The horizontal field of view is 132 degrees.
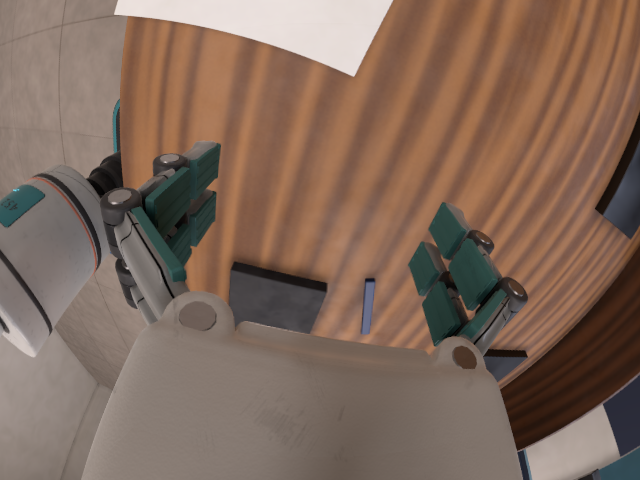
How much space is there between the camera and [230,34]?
23.0cm

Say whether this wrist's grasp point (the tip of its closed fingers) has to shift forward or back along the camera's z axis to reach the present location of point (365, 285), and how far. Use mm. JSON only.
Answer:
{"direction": "forward", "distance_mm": 269}

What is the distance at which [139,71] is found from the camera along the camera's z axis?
24.6 centimetres

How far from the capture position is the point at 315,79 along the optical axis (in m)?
0.261

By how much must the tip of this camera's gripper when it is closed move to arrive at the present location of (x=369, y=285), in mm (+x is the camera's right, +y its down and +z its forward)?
(73, 86, 268)

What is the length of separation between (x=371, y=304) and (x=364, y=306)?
0.012 metres

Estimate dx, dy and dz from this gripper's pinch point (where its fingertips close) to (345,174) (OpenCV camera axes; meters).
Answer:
(0.028, -0.062, 0.177)

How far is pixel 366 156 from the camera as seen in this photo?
0.310 meters

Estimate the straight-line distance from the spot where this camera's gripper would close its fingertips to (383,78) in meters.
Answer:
0.200

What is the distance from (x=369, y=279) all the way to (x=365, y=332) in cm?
13.2

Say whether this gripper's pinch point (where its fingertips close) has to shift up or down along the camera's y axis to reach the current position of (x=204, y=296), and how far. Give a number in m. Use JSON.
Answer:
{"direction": "down", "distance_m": 0.029}

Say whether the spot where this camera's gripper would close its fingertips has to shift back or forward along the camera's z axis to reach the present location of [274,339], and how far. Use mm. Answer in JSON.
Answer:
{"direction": "back", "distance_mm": 94}

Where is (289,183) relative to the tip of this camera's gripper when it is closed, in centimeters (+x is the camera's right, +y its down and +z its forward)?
(-4.1, -5.3, 18.7)

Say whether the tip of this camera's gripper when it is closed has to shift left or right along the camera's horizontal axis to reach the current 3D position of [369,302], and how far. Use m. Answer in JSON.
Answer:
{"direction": "right", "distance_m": 0.078}

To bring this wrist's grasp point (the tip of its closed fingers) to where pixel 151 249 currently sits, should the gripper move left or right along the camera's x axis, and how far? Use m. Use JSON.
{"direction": "left", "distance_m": 0.046}

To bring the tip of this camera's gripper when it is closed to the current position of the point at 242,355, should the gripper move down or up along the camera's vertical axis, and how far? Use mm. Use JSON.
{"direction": "down", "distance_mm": 37}

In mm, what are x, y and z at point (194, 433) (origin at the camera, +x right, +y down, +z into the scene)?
(-19, 29, 31)

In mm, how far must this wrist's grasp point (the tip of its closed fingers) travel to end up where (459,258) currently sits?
73

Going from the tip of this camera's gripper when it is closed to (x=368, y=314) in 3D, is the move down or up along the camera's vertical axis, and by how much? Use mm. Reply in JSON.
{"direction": "down", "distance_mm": 144}

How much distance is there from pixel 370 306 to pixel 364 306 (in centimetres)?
1.0
